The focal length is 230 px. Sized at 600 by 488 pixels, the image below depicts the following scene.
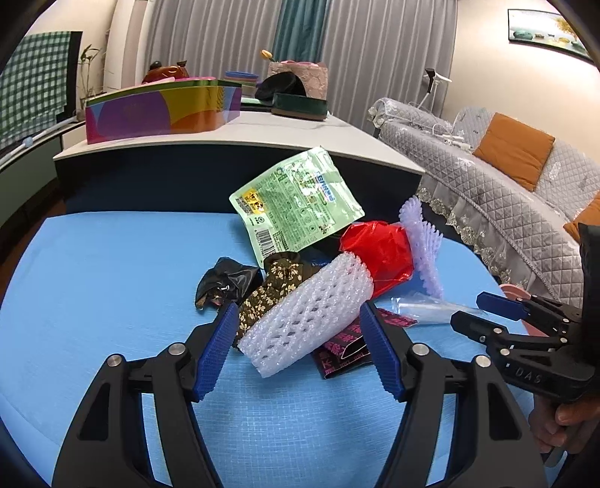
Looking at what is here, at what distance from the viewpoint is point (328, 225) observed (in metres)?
0.221

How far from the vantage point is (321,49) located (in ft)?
4.681

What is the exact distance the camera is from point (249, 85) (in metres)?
0.607

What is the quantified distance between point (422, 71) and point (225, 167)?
2.406 m

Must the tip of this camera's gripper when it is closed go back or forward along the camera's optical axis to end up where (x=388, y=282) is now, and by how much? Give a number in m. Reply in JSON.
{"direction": "forward", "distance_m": 0.073}

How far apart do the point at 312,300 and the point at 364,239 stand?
0.091 meters

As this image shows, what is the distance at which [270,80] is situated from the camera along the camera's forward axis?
56.7 cm

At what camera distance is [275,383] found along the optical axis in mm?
137

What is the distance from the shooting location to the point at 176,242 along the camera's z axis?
0.758 ft

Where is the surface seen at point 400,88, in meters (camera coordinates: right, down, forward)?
(0.951, -1.481, 1.671)

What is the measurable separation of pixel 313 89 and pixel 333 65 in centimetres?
137.6

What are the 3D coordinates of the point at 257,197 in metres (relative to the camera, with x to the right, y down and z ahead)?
(-0.047, -0.052, 0.246)

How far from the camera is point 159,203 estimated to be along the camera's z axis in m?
0.266

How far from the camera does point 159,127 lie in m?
0.237

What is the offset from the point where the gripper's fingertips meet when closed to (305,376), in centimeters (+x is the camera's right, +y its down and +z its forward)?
(0.4, 5.8, 1.5)

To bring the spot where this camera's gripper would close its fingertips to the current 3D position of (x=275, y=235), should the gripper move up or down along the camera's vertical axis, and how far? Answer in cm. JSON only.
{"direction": "up", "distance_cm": 4.5}

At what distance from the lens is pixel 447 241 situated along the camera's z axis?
13.28 inches

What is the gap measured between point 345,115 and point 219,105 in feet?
6.312

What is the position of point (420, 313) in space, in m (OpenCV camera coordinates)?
(0.109, 0.062, 0.183)

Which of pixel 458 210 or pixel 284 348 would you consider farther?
pixel 458 210

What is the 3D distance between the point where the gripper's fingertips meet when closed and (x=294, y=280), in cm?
3.1

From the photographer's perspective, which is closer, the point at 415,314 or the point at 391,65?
the point at 415,314

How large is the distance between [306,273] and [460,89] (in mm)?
2430

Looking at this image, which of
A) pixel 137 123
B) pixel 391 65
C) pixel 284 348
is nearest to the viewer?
pixel 284 348

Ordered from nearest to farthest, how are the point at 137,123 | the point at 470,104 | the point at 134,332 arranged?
the point at 134,332, the point at 137,123, the point at 470,104

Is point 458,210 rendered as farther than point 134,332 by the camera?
Yes

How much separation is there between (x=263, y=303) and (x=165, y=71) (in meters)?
0.460
